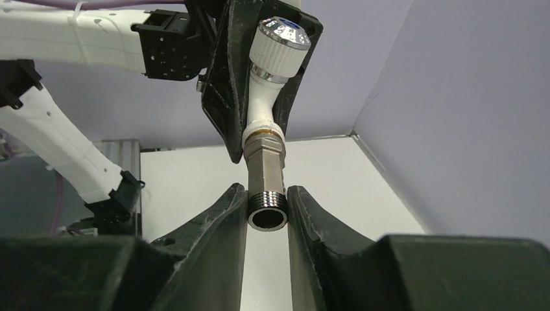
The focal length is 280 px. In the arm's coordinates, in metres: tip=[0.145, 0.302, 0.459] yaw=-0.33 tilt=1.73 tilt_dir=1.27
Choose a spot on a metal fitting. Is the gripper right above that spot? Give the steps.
Metal fitting: at (264, 145)
Where the gripper would land: (268, 188)
Gap right in the image ≈ -0.004 m
Gap up in the image ≈ 0.024 m
Image right, in the arm's axes = (cos(yaw), sin(yaw)) = (cos(-0.33), sin(-0.33)) = (0.946, -0.324)
Image up, in the arm's axes = (-sin(yaw), cos(yaw)) = (0.324, 0.946)
Move = gap right × image right + gap up × image up = -0.004 × (0.946, -0.324) + 0.024 × (0.324, 0.946) = (0.004, 0.024) m
New position = tip + move = (0.145, 0.302) + (0.004, 0.024) = (0.149, 0.326) m
Length of the move = √(0.004² + 0.024²) = 0.024 m
Lined up (within 0.02 m)? 0.024 ≥ 0.02, so no
